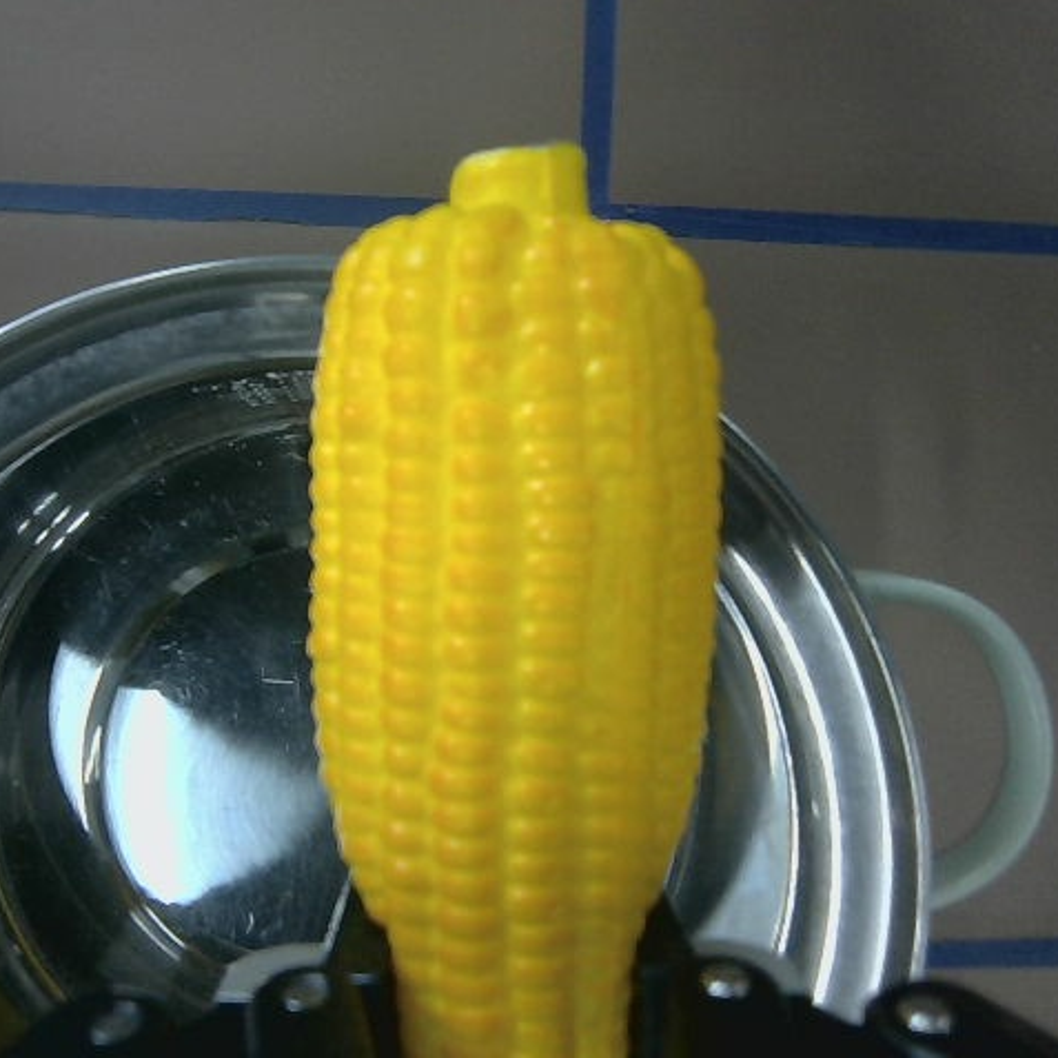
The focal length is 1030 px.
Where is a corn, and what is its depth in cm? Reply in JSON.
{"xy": [515, 420], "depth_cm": 11.2}
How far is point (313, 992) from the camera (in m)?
0.11
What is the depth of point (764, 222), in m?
0.33
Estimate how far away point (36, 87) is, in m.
0.31
